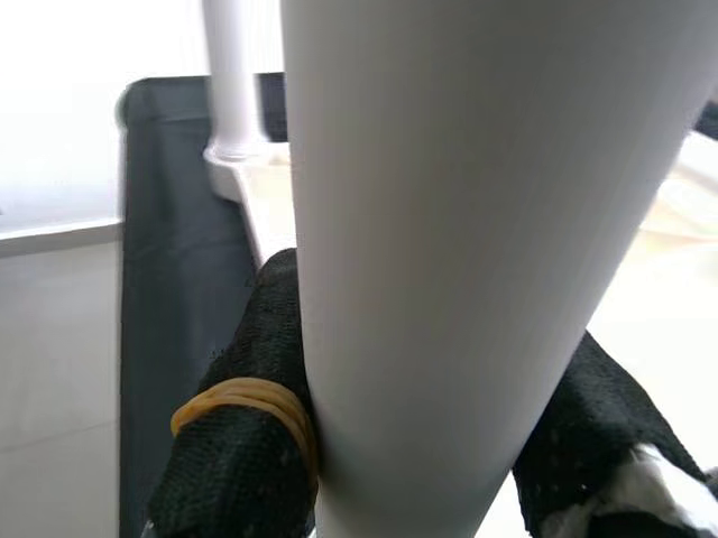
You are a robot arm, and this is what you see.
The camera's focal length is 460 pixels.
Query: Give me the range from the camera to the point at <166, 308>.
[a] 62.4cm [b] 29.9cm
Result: b
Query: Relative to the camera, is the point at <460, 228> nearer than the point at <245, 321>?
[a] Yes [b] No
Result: a
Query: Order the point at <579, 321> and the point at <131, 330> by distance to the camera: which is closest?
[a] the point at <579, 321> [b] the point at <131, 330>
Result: a
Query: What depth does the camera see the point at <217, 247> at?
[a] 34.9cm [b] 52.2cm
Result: a
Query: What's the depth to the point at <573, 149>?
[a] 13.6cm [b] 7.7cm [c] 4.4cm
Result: c
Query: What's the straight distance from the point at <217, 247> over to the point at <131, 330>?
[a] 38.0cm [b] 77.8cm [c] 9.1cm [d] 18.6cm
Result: c
